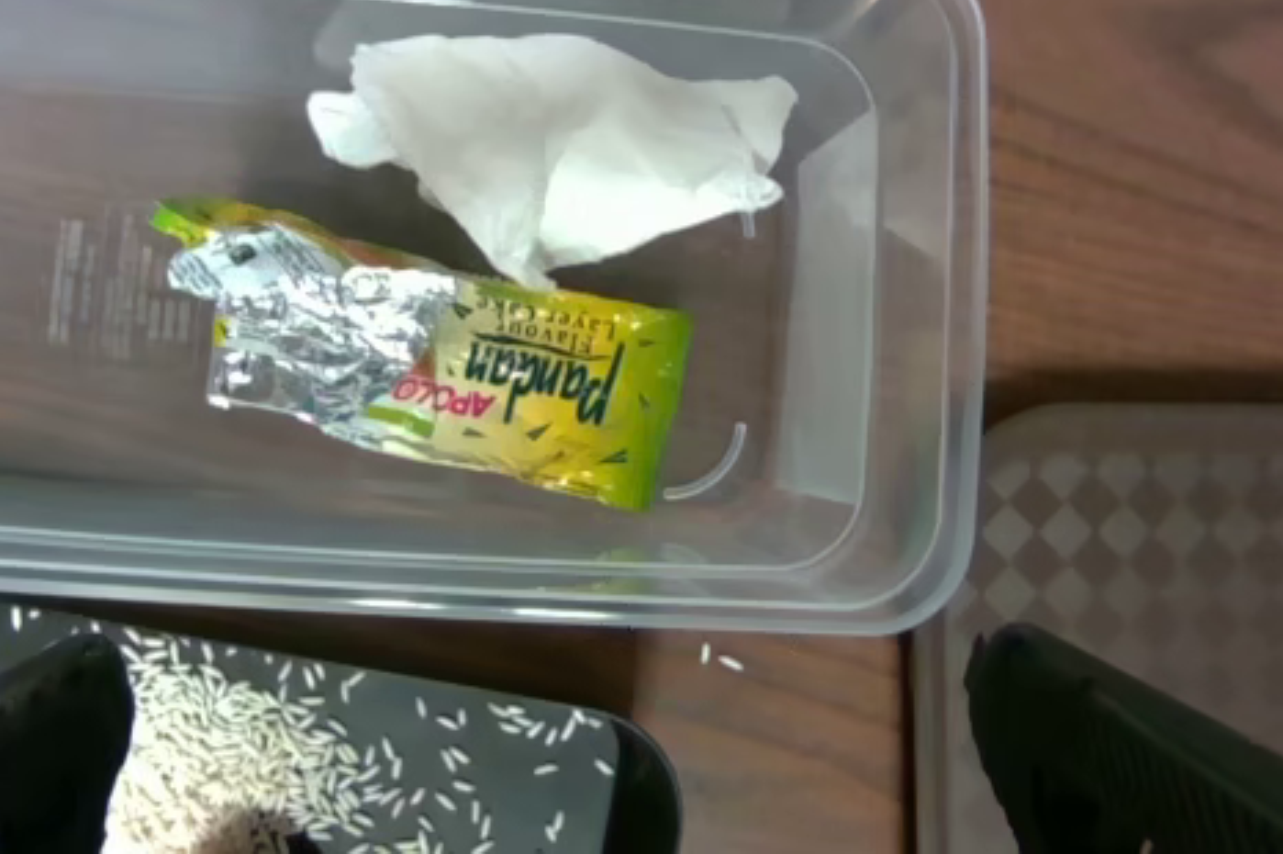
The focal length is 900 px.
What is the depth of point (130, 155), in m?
0.260
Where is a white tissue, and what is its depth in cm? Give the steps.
Location: (579, 152)
Opposite edges: (340, 162), (775, 162)
Apparent size = 775 - 340 = 435 px
Physical size ≈ 10.5 cm
Depth = focal length × physical size / apparent size = 900 × 10.5 / 435 = 21.7 cm
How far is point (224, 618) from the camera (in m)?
0.249
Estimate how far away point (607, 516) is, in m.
0.258
